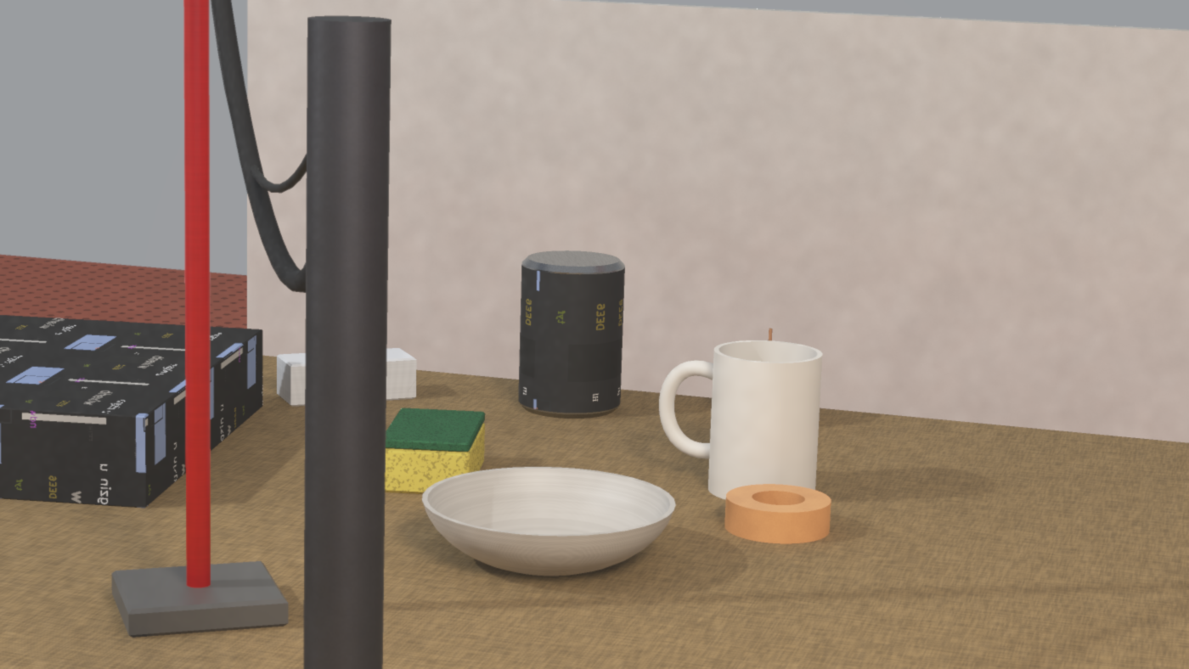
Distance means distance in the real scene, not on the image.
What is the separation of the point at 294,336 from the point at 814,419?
0.857 metres

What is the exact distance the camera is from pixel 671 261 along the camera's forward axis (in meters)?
2.076

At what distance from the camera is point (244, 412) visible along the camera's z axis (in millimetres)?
1604

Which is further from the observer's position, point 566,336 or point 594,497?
point 566,336

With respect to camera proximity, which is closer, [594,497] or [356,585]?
[356,585]

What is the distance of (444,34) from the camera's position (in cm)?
209.5

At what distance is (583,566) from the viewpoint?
49.77 inches

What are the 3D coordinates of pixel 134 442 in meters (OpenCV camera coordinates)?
(-0.275, 0.065, 1.384)

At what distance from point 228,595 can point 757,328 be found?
0.949 meters

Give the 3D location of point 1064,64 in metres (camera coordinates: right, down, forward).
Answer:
(0.395, -0.227, 1.948)

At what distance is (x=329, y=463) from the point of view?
835mm

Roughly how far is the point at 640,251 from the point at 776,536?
29.51 inches

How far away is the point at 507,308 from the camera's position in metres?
2.128

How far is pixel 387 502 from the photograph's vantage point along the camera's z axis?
55.99 inches

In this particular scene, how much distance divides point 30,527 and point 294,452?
230 mm

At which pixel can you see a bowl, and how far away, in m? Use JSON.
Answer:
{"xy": [548, 513], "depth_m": 1.365}

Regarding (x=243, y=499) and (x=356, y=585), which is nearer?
(x=356, y=585)

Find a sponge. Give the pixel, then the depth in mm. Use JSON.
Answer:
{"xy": [431, 447], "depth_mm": 1434}

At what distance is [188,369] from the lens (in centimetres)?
117.6
